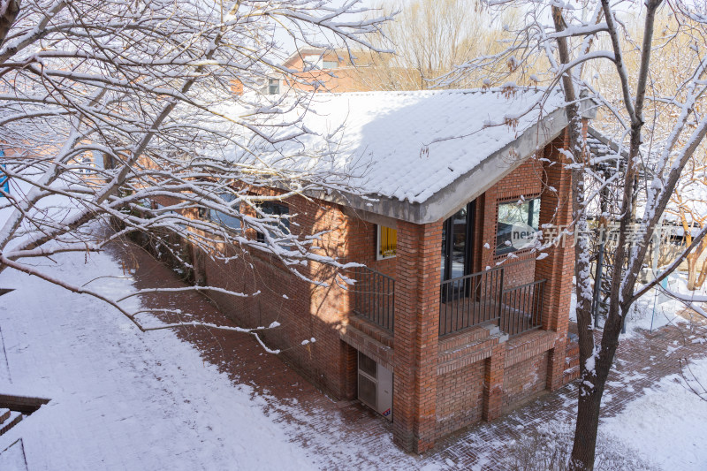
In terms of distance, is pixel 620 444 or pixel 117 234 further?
pixel 620 444

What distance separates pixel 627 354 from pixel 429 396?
605 centimetres

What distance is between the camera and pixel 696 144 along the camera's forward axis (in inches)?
216

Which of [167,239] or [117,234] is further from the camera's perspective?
[167,239]

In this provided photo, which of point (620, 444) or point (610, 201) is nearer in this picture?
point (620, 444)

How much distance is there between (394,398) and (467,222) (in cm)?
390

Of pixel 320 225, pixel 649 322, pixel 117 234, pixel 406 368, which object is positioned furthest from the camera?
pixel 649 322

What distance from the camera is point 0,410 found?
861 centimetres

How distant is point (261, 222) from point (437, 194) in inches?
88.4

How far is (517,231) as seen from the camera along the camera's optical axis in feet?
35.5

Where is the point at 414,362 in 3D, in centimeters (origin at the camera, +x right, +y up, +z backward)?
(87, -183, -711)

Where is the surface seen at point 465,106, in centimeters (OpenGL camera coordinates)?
(200, 231, -884)

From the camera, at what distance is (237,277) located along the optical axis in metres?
11.7

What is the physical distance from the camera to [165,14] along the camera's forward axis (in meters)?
5.60

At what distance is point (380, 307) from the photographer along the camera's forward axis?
9.13 m

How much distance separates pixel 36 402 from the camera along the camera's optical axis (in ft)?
29.2

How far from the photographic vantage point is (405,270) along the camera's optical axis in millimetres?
6945

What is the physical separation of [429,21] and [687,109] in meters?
22.7

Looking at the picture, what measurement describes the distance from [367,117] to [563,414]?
6626 mm

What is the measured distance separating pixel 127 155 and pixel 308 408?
5.13 m

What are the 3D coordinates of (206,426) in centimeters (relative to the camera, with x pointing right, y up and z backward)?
(-242, -314, -812)

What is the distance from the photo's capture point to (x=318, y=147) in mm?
9453

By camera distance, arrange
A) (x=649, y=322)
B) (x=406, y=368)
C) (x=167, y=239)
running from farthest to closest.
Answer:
(x=167, y=239) > (x=649, y=322) > (x=406, y=368)
